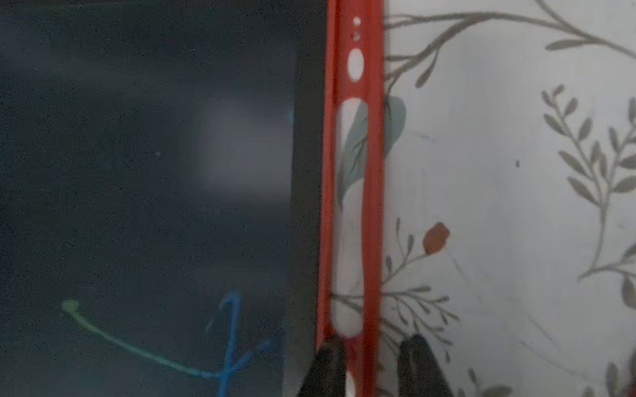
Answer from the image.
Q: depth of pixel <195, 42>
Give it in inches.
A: 4.4
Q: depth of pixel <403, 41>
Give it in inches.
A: 3.8
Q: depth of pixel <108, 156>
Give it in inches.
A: 4.8
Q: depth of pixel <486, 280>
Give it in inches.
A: 3.7
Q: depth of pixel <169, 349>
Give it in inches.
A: 4.7
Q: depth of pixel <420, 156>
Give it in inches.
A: 3.8
